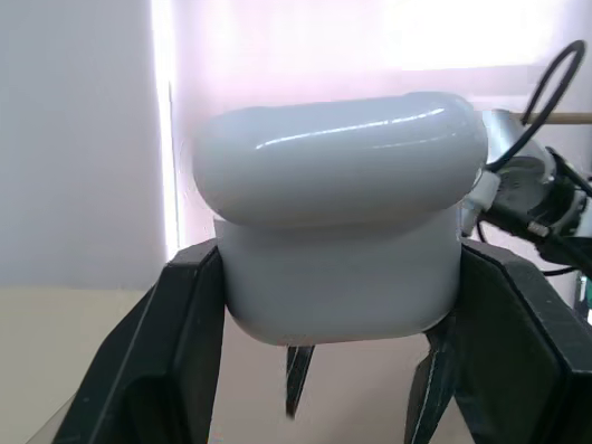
The camera's distance to point (x=313, y=5) is greater than its distance to the case seen at (x=340, y=228) by 0.90 m.
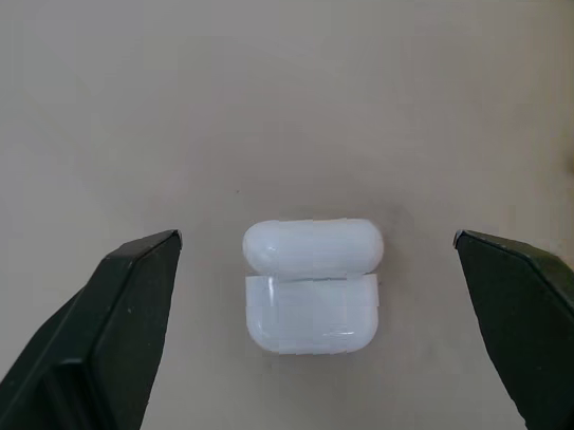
The camera's distance to the white case seen at (x=311, y=309) is greater than its distance to point (x=531, y=311) by 0.07 m.
